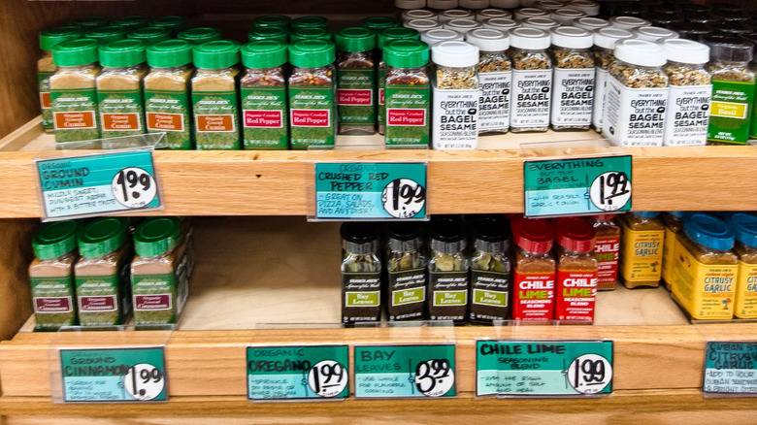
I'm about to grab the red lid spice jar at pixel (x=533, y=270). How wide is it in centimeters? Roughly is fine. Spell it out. four centimetres
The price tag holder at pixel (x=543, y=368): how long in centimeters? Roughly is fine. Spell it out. fourteen centimetres
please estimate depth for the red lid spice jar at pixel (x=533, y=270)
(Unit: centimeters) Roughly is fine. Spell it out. one hundred thirteen centimetres
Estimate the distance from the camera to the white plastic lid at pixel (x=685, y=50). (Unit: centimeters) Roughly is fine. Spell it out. one hundred six centimetres
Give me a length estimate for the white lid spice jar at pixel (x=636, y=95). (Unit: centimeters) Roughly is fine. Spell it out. ten centimetres
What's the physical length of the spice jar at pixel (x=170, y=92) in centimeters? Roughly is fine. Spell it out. eleven centimetres
